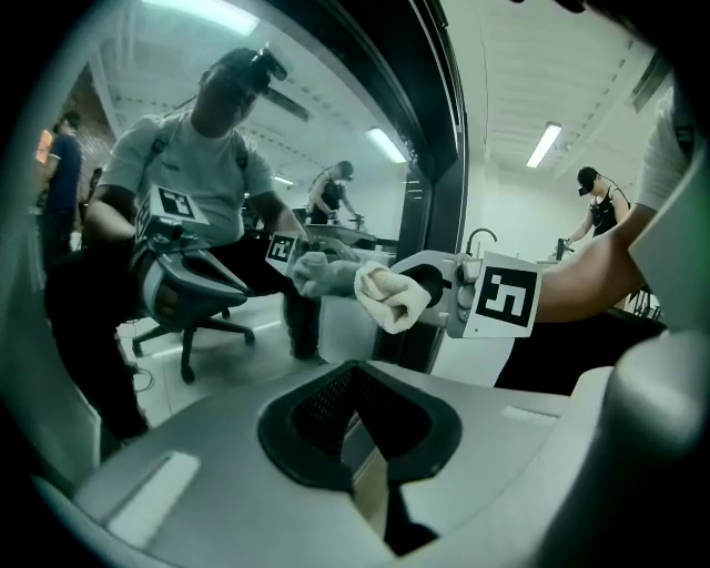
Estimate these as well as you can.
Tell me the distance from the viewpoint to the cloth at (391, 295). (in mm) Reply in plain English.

From the viewpoint of this photo, the cloth at (391, 295) is 167mm away.

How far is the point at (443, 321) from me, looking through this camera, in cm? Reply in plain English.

The z-distance from the camera to the point at (443, 321) is 18.5cm.

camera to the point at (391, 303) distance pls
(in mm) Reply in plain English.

The point at (391, 303) has a depth from the camera of 166mm.

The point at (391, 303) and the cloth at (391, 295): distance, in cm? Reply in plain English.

The distance of the point at (391, 303) from the cloth at (391, 295) is about 0.8cm.

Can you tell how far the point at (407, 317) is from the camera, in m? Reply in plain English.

The z-distance from the camera to the point at (407, 317) is 0.160m.

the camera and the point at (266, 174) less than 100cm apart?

Yes

